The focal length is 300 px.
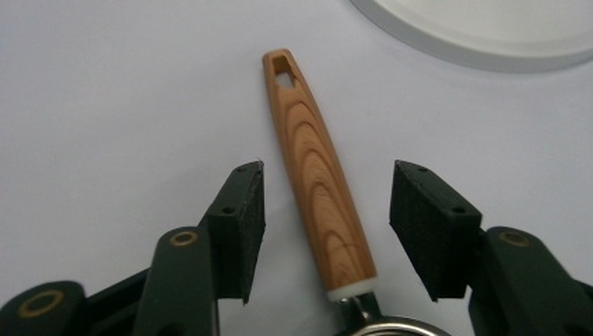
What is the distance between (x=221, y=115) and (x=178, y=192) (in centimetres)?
4.3

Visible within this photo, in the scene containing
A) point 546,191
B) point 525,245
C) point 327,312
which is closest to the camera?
point 525,245

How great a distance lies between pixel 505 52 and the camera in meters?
0.163

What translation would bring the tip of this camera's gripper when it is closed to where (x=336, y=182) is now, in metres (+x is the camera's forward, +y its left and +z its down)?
(0.008, -0.006, -0.002)

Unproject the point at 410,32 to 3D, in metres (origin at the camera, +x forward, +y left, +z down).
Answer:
(0.169, -0.063, -0.076)

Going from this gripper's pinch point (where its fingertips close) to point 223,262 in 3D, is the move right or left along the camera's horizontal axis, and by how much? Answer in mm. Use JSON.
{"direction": "left", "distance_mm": 27}

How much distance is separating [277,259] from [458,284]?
0.242 ft

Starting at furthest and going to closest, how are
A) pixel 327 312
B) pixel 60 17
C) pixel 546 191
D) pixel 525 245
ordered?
pixel 60 17
pixel 546 191
pixel 327 312
pixel 525 245

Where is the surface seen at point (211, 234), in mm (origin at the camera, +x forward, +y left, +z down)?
(71, 20, 15)

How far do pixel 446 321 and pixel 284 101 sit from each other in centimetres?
11.6

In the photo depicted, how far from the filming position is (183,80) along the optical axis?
15.9cm

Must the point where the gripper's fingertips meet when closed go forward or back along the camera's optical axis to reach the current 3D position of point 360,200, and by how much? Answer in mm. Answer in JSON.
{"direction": "forward", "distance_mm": 27}

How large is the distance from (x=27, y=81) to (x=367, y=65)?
0.179m

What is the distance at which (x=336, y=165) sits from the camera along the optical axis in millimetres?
126

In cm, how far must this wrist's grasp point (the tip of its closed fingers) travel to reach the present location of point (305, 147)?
2.3

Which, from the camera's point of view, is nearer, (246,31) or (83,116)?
(83,116)

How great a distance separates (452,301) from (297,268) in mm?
67

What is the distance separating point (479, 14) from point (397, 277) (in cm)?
15.9

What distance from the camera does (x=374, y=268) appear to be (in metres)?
0.117

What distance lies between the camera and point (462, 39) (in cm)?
16.4

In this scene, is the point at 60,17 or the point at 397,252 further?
the point at 60,17

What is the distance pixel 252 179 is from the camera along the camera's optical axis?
8.9 centimetres

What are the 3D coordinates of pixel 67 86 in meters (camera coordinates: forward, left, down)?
(0.156, 0.118, -0.042)

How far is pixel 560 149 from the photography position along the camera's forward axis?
0.504ft

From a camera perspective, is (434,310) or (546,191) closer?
(434,310)

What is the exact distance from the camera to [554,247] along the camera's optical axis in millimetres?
136

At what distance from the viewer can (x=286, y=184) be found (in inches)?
5.56
